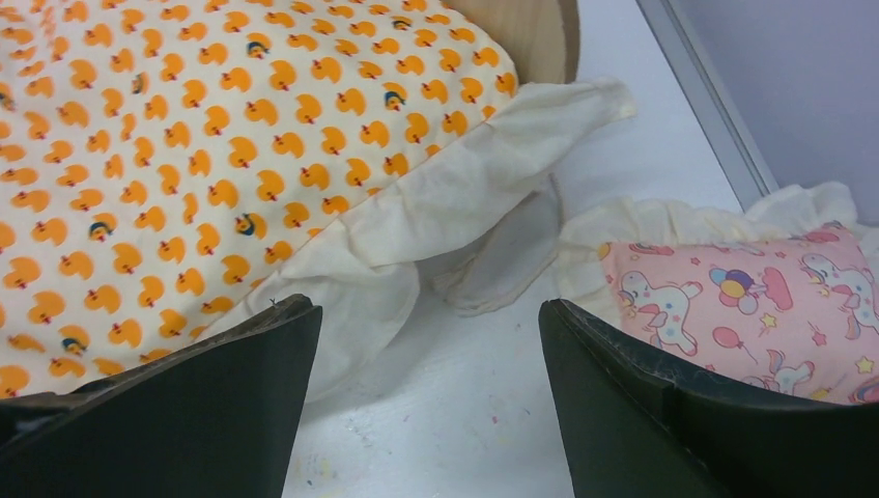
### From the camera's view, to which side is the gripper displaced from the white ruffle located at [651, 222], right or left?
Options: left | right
left

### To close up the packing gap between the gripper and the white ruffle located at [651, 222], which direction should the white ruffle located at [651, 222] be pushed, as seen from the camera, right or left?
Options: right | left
left

